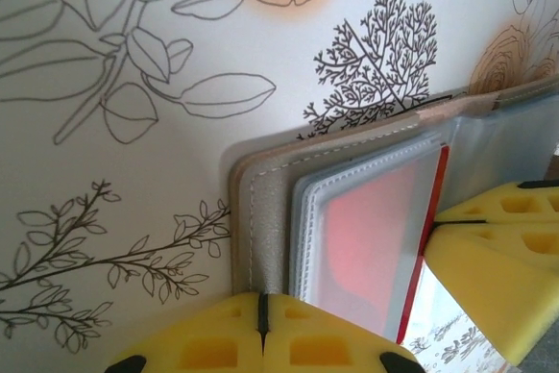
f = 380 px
To lose sight of the red card at <367, 233> as quickly as possible by panning, which way should the camera go, left or right?
Options: left | right
left
Does hugging the right side of the frame give less or more clearance from the red card at <367, 233> than hugging the left side?
Options: less | more
less
